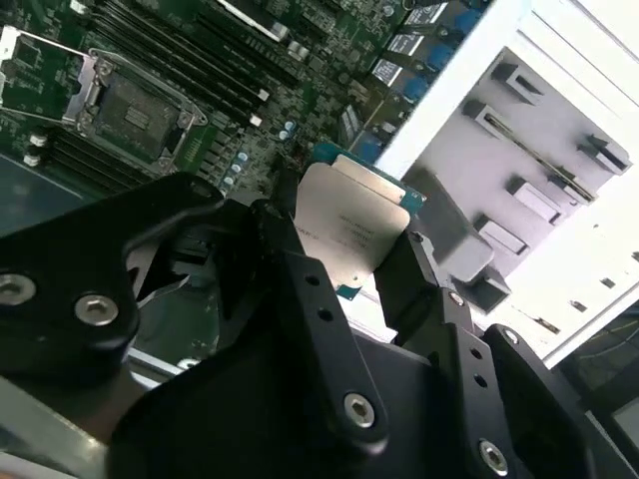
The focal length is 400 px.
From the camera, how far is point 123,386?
0.062 meters

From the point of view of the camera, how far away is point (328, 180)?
136mm

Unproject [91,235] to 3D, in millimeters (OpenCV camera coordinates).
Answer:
(-43, 0, 75)

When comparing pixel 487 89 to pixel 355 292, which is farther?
pixel 487 89

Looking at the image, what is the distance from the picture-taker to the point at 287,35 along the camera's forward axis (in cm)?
25.4

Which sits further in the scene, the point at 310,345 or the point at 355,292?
the point at 355,292

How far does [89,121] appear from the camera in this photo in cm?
33.2

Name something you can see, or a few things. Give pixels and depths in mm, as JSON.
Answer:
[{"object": "cpu", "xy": [348, 222], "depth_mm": 143}, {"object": "open motherboard socket", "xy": [135, 110], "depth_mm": 331}]

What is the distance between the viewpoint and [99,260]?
0.230 ft

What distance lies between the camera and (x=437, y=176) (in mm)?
373

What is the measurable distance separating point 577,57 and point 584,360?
1624mm

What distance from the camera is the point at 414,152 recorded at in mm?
197

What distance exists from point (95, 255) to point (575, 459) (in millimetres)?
103

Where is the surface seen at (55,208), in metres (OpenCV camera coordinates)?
(-0.224, -0.025, 0.334)

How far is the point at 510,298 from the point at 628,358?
156.2 centimetres

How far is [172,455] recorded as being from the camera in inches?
2.05

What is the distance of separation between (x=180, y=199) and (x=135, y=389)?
4.9cm

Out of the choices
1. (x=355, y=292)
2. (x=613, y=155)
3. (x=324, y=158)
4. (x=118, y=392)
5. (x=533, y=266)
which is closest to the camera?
(x=118, y=392)
